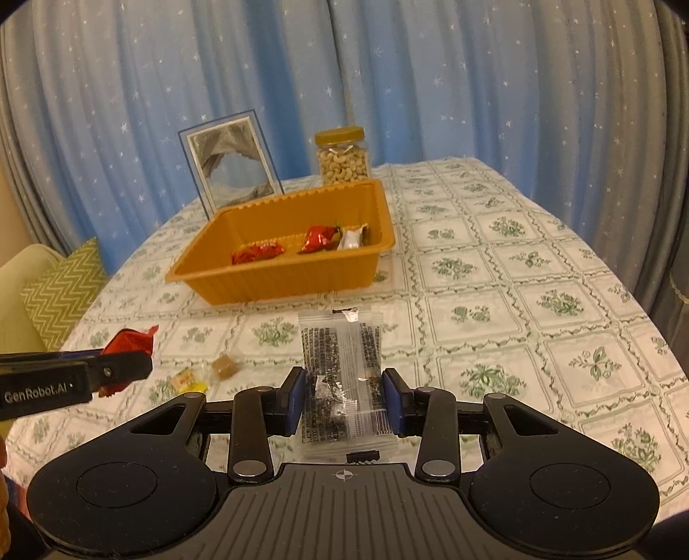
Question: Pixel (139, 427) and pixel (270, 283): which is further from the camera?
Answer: pixel (270, 283)

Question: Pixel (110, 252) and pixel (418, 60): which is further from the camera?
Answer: pixel (110, 252)

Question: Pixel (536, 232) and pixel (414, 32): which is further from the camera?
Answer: pixel (414, 32)

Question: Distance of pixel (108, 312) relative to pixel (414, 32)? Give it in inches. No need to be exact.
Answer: approximately 37 in

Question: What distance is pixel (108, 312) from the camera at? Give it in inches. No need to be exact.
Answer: approximately 17 in

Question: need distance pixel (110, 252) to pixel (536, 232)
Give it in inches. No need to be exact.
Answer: approximately 56 in

